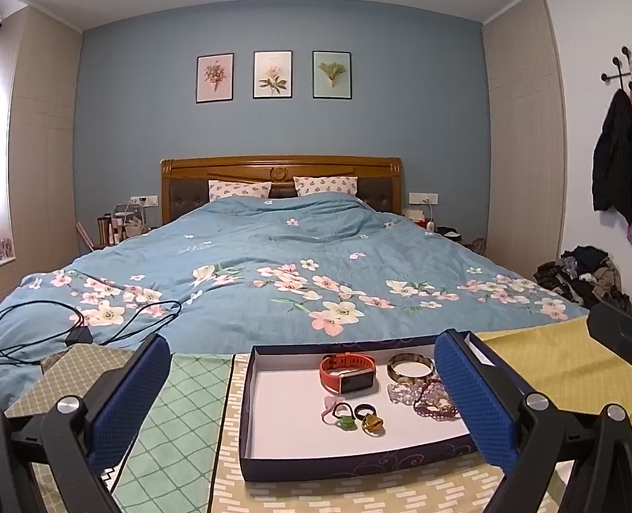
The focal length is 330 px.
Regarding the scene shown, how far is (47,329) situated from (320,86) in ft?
7.606

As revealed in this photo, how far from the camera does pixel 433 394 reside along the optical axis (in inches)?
12.82

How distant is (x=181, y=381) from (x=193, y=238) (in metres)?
1.198

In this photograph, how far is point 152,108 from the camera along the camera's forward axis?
7.135ft

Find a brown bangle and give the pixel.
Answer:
(410,367)

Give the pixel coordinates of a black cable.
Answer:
[48,325]

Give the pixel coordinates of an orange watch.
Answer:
(347, 372)

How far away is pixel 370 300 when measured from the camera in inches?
31.98

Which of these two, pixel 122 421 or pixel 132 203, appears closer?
pixel 122 421

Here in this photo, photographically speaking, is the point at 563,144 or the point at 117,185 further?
the point at 117,185

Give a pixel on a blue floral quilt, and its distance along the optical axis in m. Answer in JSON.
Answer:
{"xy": [277, 261], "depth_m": 0.992}

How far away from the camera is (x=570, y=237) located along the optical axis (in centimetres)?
159.4

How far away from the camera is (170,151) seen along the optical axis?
7.448 ft

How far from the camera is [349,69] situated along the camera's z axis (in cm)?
221.4

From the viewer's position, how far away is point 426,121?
2.345m

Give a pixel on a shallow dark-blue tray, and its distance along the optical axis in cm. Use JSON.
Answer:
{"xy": [341, 464], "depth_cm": 22.0}

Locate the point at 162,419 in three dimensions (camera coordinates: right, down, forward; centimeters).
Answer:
(-15.3, 16.8, 27.6)

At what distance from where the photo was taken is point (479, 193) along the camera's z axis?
2.515 metres

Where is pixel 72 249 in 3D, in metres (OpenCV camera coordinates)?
(-2.107, -0.035, 2.279)

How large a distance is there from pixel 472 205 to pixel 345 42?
66.57 inches

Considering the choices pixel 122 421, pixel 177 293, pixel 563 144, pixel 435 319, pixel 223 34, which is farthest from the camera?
pixel 223 34

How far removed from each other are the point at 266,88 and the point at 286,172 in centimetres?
68.0
